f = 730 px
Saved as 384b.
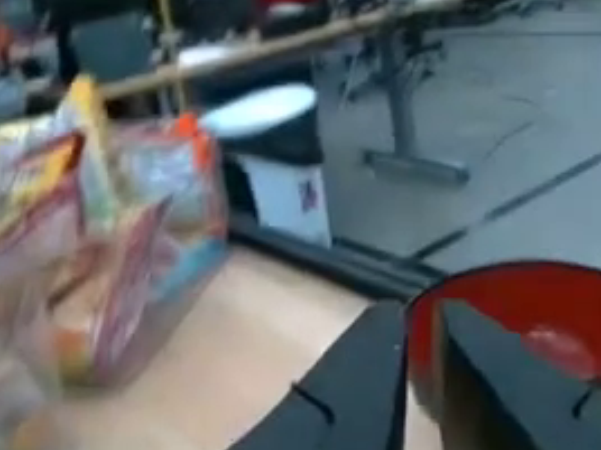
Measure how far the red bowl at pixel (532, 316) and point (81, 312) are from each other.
About 28 centimetres apart.
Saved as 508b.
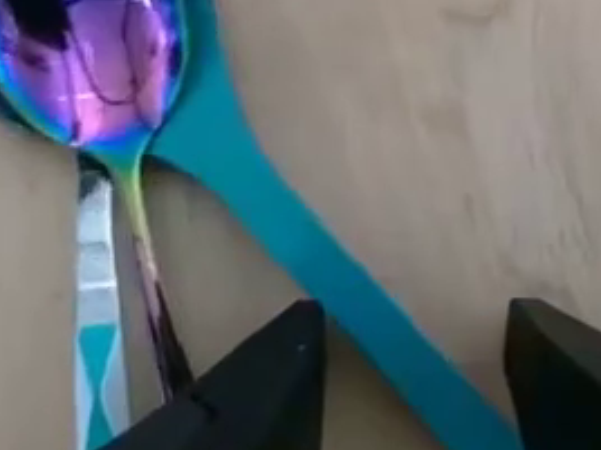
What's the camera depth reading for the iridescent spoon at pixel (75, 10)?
10 centimetres, roughly.
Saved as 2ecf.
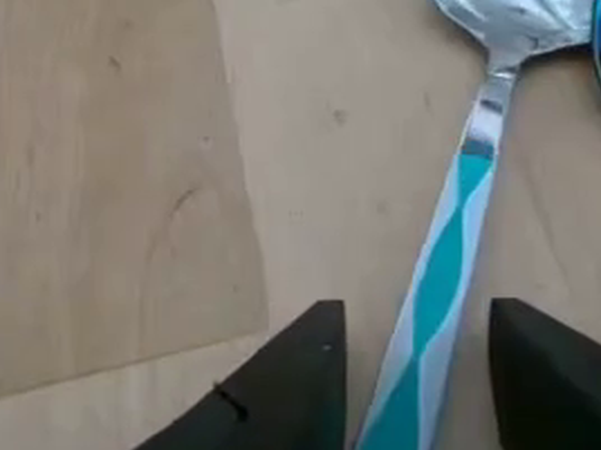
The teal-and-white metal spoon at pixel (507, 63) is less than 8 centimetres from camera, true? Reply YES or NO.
NO
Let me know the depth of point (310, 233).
Estimated at 12 centimetres.
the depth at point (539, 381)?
I'd say 8 centimetres.
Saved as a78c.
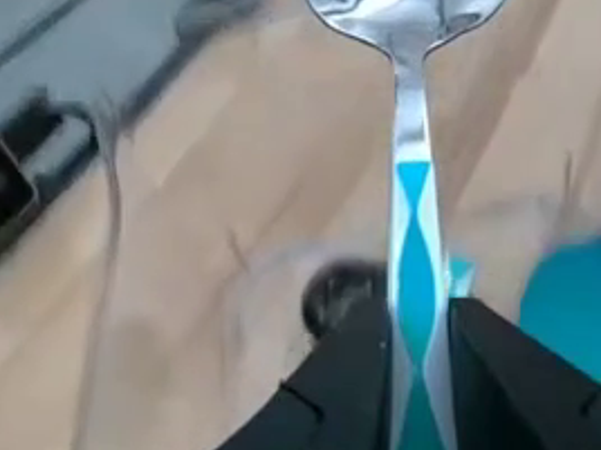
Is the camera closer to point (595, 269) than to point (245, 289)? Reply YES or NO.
YES
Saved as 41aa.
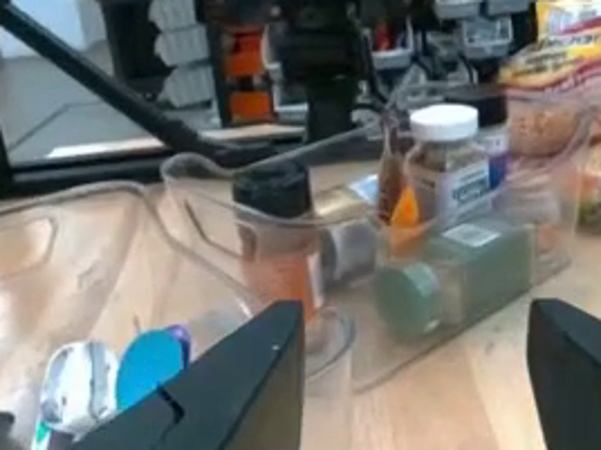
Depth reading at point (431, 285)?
It's 41 centimetres away.
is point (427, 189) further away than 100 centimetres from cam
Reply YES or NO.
NO
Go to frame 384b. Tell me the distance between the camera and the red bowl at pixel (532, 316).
About 37 centimetres.
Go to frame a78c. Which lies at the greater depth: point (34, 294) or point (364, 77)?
Point (364, 77) is deeper.
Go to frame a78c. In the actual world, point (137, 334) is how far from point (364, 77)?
Around 17 centimetres, point to point.
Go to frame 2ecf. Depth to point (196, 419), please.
It's about 7 centimetres away.
